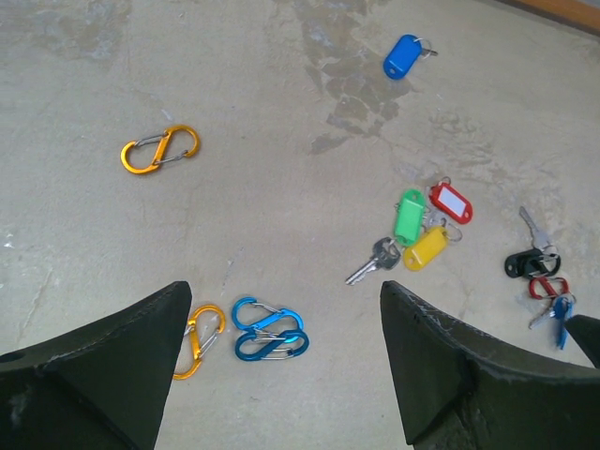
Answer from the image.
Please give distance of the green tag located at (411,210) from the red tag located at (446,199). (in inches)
My estimate is 1.5 in.
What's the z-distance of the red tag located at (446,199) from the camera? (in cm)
31.5 cm.
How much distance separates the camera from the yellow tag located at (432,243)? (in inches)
It's 12.0 in away.
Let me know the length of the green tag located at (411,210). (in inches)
Looks like 1.9 in.
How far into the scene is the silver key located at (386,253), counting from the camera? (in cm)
The camera is 29.4 cm from the silver key located at (386,253).
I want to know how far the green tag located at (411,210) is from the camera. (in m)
0.302 m.
